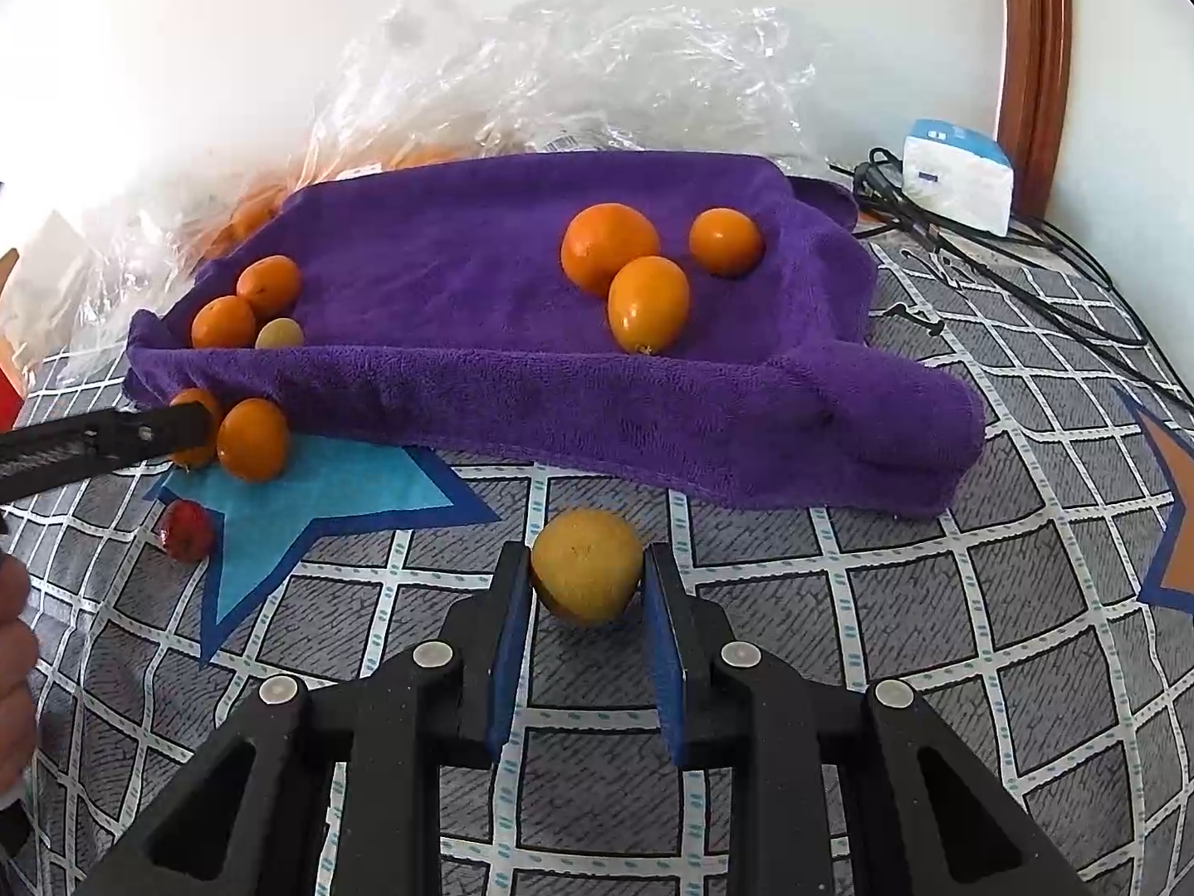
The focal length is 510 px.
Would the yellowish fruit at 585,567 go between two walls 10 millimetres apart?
No
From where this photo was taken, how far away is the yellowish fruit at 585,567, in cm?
~11 centimetres
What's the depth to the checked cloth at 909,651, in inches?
~4 inches
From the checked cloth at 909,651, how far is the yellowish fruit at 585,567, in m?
~0.09 metres
